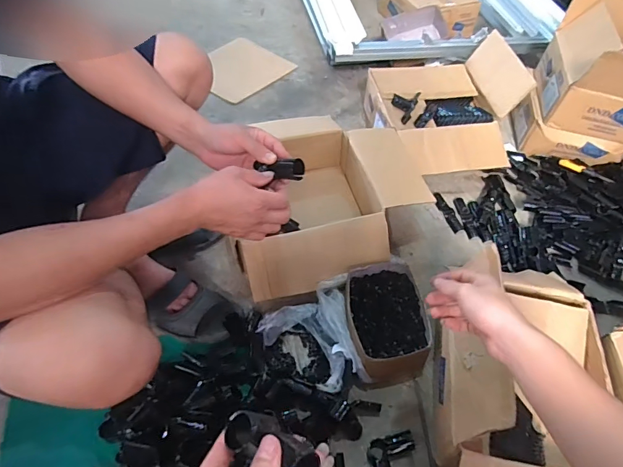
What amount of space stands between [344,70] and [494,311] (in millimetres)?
1196

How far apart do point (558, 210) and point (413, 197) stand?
391 millimetres

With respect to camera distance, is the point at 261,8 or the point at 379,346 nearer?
the point at 379,346

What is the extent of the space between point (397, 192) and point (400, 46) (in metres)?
0.584

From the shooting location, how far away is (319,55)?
147.3 centimetres

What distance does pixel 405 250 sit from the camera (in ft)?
3.263

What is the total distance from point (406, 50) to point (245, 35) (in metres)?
0.616

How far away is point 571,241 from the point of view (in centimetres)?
96.7

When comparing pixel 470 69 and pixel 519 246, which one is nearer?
pixel 519 246

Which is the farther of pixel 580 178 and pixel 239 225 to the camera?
pixel 580 178

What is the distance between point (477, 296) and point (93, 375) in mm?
426

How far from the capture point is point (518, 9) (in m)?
1.471

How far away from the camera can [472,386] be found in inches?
25.24

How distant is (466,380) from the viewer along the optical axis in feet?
2.152

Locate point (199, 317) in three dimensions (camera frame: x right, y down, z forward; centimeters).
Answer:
(-21.3, 16.5, 87.1)

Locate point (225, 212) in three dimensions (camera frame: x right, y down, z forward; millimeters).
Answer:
(-111, -29, 589)

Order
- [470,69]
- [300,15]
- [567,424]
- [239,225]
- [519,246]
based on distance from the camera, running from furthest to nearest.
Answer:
[300,15] → [470,69] → [519,246] → [239,225] → [567,424]

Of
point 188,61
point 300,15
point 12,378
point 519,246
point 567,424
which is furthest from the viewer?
point 300,15

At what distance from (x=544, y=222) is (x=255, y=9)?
1331 mm

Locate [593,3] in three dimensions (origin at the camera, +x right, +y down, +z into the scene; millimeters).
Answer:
(757, -619, 1025)

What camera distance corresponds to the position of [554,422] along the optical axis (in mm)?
382

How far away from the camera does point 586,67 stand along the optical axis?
3.146 feet

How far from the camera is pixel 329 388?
0.769 metres
